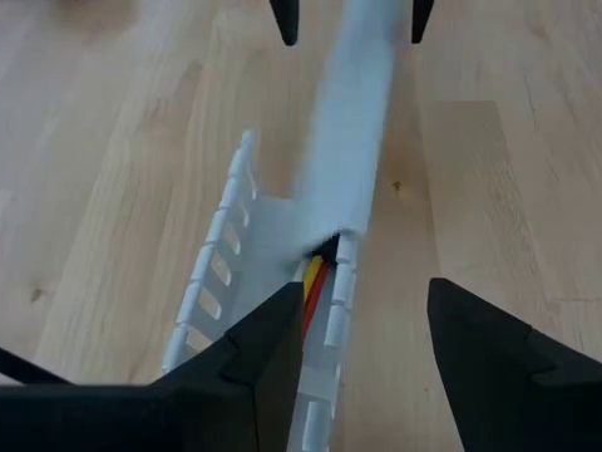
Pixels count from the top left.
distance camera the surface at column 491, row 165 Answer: Somewhere near 7.9 in.
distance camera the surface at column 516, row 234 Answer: Somewhere near 7.1 in.
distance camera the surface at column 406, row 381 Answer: Somewhere near 6.1 in.
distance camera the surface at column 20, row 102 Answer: Somewhere near 10.1 in.
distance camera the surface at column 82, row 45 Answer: Somewhere near 11.0 in.
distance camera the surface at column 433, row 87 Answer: Somewhere near 9.1 in.
